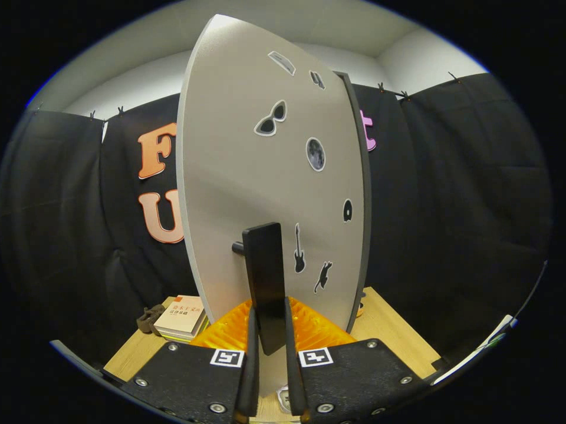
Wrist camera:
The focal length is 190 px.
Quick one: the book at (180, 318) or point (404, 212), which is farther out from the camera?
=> Point (404, 212)
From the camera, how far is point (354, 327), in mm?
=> Roughly 557 mm
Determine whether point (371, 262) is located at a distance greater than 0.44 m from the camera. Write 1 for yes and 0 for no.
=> 1
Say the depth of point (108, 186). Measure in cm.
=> Roughly 71.8 cm
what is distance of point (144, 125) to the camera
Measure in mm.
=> Roughly 721 mm
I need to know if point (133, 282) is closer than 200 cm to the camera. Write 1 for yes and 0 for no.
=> 1
